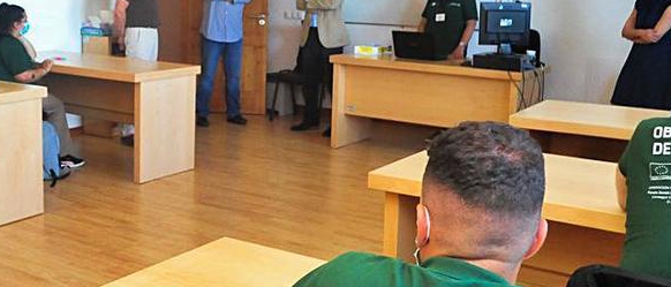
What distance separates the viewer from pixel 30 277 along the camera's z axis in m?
3.96

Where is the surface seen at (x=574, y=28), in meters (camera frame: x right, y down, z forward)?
(1.91, -0.95, 7.51)

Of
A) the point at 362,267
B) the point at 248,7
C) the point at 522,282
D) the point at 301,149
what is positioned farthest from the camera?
the point at 248,7

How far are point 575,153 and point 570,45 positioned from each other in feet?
10.1

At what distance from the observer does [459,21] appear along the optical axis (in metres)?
7.10

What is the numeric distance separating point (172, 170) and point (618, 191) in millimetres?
3739

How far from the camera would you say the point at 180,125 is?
596 centimetres

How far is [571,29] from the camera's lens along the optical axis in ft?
24.7

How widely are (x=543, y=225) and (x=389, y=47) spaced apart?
618cm

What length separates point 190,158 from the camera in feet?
20.1

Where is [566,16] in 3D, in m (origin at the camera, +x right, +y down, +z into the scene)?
(1.85, -1.05, 7.52)

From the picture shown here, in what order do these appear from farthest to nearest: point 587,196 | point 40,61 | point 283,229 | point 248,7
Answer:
point 248,7 > point 40,61 > point 283,229 > point 587,196

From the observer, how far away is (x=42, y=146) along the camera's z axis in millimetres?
4962

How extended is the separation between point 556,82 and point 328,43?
6.25 feet

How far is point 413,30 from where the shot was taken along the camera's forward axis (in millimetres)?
7864

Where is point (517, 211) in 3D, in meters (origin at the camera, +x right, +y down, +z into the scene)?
(0.25, 0.09, 1.29)

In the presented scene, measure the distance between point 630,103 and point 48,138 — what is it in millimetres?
3917

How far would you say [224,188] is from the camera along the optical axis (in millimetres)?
5685

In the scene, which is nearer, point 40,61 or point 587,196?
point 587,196

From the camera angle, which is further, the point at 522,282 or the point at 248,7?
the point at 248,7

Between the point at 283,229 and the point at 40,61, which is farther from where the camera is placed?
the point at 40,61

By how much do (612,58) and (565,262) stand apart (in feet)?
14.0

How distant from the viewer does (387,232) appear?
3.23m
